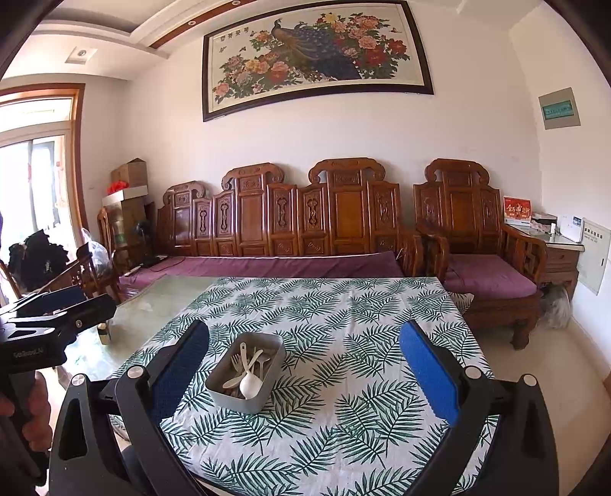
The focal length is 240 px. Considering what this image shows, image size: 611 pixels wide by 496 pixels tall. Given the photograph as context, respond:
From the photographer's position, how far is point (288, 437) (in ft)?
1.084

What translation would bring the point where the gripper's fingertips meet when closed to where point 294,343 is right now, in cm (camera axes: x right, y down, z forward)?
(-2.7, 19.1, 46.9)

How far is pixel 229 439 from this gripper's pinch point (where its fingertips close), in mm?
381

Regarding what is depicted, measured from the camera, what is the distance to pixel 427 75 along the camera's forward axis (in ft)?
3.690

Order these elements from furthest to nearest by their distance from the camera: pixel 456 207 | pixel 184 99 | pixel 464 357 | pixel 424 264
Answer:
pixel 184 99 > pixel 456 207 > pixel 424 264 > pixel 464 357

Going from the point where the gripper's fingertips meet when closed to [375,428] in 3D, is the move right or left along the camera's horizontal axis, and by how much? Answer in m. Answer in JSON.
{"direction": "right", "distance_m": 0.127}

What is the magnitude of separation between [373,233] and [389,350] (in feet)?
3.545

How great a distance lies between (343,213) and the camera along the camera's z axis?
5.051 ft

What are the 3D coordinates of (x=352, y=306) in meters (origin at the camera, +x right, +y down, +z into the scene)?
(0.156, 0.160, 0.743)

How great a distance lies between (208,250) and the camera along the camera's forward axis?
1831 mm

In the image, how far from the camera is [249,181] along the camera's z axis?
5.496ft

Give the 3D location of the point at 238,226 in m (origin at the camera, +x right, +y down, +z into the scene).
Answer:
(-0.502, -0.241, 1.741)

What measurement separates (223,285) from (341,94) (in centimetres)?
146.4

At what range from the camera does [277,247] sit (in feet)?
5.501

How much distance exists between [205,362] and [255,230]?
1274 millimetres

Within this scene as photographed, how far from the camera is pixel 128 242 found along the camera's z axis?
167.8cm

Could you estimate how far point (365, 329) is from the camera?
62.4 cm

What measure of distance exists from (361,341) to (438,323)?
244mm

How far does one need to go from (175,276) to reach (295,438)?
1.072m

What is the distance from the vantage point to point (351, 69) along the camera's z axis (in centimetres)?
125.0

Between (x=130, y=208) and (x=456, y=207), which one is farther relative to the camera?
(x=130, y=208)

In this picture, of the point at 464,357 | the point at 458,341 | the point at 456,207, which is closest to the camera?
the point at 464,357

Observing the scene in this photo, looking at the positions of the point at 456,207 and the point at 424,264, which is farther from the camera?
the point at 456,207

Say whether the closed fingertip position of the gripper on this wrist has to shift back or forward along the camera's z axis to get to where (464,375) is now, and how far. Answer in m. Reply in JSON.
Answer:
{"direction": "back", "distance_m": 0.064}

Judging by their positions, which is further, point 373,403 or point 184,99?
point 184,99

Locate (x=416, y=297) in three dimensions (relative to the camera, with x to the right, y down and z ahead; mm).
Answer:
(388, 137, 744)

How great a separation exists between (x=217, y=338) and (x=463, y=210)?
5.282ft
